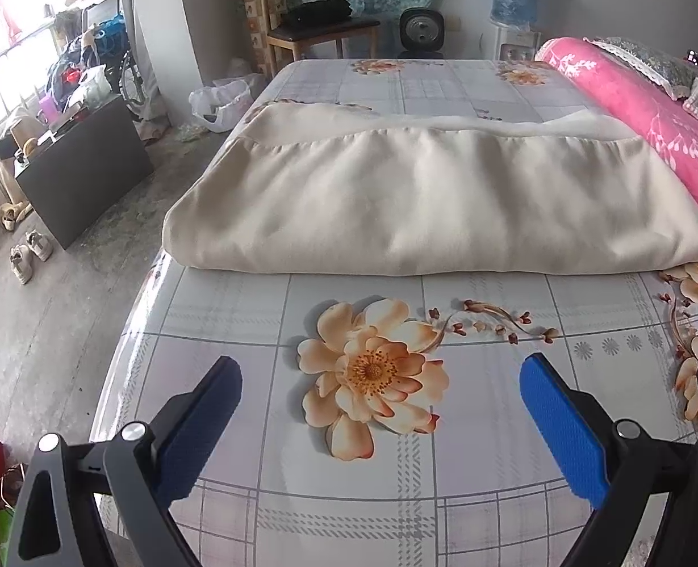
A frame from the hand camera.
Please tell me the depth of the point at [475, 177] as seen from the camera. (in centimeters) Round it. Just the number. 25
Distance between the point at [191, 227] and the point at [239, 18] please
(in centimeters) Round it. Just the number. 191
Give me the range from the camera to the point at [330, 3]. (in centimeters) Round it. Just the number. 115
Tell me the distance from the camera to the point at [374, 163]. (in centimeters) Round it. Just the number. 29
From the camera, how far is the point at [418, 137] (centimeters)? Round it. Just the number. 29
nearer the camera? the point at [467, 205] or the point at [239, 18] point at [467, 205]
